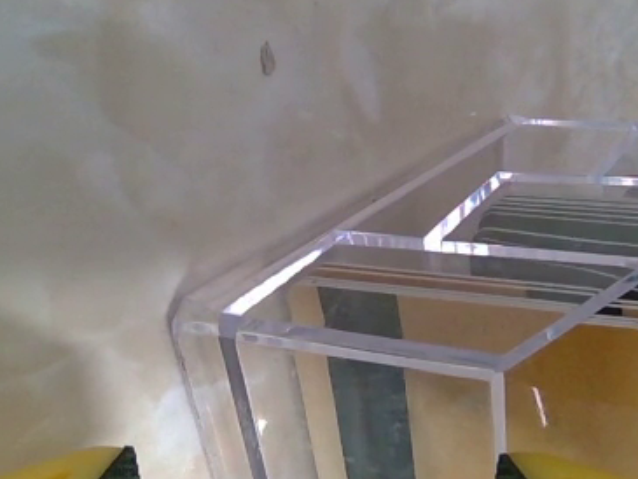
If I'm looking through this camera, how far away is pixel (547, 215)? (Unit: centimetres) Digits only. 12.6
What depth does the camera see pixel (593, 16) at? (Unit: centimetres) Digits only. 17.9
Checking: how far is pixel (285, 55) from pixel (140, 415)? (Unit: centimetres) Digits only. 6.0
How far apart, point to point, are pixel (547, 215) and pixel (619, 430)? (Unit: centimetres) Digits only. 4.2
Between pixel (451, 32) and pixel (591, 229), how far is it? (Unit: centimetres) Digits only. 4.9
